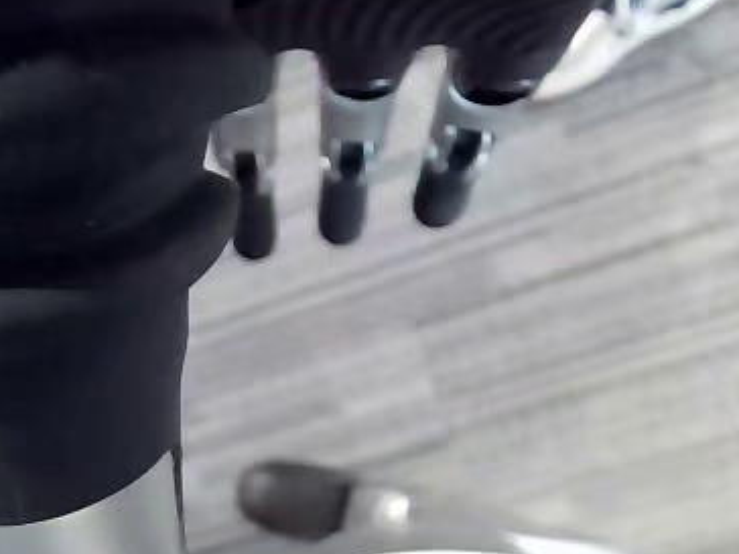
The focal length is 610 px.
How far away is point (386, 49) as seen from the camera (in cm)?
9.0

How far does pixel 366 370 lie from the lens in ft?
1.83

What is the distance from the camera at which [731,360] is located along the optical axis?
0.53m

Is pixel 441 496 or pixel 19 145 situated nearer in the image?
pixel 19 145

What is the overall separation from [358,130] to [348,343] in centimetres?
45.1

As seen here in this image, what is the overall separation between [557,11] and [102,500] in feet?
0.28

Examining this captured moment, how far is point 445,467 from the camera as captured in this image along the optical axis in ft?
1.73

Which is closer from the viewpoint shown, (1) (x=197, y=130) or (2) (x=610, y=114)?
(1) (x=197, y=130)

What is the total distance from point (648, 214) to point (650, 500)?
0.24 meters

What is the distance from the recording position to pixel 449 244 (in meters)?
0.58

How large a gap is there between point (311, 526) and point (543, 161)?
0.39m

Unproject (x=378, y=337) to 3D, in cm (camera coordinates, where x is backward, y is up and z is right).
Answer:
(-56.6, -5.8, 0.8)

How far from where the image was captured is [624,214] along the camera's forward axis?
0.57 meters

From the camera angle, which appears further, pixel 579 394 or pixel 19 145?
pixel 579 394

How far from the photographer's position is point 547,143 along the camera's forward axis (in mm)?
596

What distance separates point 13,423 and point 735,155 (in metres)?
0.63

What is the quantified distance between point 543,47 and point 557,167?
1.690 ft

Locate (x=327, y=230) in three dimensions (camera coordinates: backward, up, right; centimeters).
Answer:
(-17.6, 1.3, -1.2)

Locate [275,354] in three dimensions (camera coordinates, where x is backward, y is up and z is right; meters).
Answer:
(-0.573, -0.075, -0.090)

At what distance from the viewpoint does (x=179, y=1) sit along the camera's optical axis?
0.05 metres

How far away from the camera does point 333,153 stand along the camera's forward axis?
0.456ft
